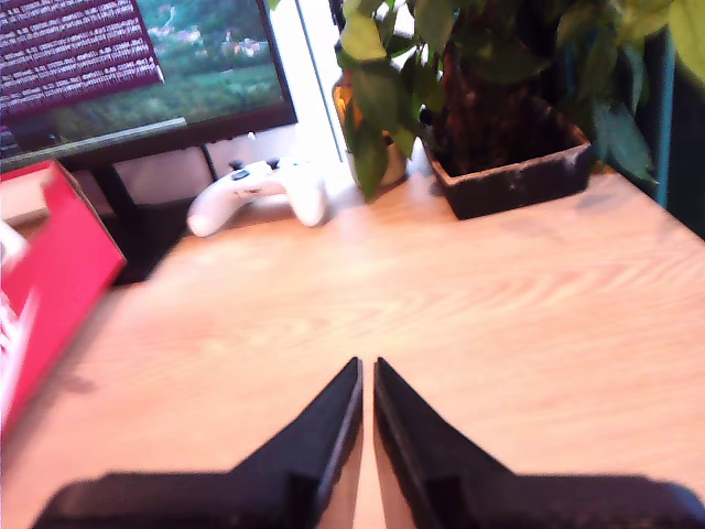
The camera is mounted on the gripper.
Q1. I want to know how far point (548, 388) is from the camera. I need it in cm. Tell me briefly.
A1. Point (548, 388) appears at a camera distance of 27.0 cm.

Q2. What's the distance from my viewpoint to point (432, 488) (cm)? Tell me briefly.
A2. Seen from the camera, point (432, 488) lies at a depth of 6.9 cm.

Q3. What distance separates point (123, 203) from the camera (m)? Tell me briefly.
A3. From where the picture was taken, point (123, 203) is about 0.617 m away.

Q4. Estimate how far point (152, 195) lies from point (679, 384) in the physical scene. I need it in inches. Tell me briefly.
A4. Taking depth into account, point (679, 384) and point (152, 195) are 24.0 in apart.

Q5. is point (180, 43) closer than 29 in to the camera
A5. Yes.

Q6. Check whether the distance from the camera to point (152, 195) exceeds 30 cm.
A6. Yes.

